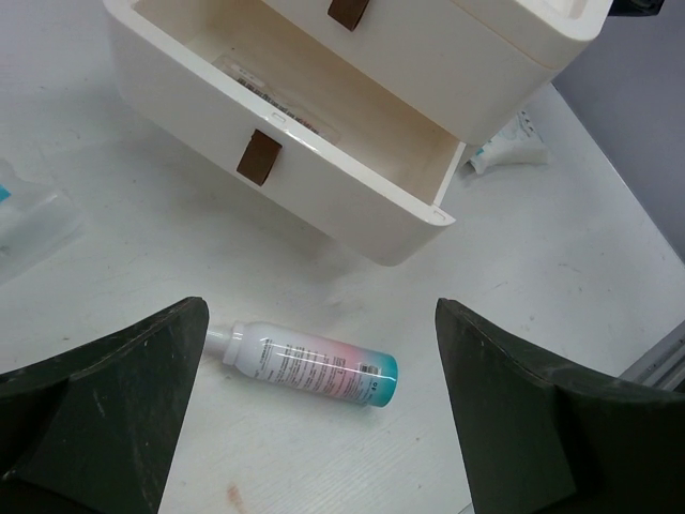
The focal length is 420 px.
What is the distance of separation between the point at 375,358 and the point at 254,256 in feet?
0.47

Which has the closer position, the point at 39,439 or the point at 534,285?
the point at 39,439

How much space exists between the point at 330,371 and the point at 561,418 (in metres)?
0.27

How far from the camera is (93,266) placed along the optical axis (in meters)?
0.33

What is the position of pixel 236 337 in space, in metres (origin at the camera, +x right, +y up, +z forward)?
(-0.074, -0.058, 0.315)

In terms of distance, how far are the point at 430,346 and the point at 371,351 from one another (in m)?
0.09

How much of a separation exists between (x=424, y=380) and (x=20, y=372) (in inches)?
14.13

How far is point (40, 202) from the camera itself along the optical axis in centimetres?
31.0

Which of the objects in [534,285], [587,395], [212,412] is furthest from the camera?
[534,285]

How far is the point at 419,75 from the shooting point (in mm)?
288

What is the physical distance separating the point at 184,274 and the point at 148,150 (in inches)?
5.05

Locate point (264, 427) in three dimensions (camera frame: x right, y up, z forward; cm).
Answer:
(-5.5, -13.2, 33.2)

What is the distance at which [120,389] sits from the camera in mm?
93

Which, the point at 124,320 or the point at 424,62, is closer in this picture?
the point at 424,62

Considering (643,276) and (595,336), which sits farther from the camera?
(643,276)

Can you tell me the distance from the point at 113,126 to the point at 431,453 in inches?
16.39

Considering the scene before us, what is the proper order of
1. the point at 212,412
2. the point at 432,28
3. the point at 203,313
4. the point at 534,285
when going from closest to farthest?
the point at 203,313, the point at 432,28, the point at 212,412, the point at 534,285

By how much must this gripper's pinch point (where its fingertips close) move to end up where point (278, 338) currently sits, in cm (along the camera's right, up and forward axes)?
(-3.7, -4.2, 17.1)

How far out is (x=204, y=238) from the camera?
0.38 m

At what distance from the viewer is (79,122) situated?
0.38 meters

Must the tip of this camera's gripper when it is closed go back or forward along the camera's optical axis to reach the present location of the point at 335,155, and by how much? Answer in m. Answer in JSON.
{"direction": "forward", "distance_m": 0.119}

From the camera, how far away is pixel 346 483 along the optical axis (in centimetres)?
33.7

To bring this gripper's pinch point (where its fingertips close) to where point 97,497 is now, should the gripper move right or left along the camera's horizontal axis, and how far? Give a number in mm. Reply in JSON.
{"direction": "left", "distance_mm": 44}

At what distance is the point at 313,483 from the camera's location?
1.077 feet

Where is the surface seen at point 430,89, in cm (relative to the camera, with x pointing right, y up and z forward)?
(6.7, 12.0, 29.2)

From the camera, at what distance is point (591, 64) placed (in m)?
0.69

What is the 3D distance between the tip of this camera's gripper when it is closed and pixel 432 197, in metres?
0.17
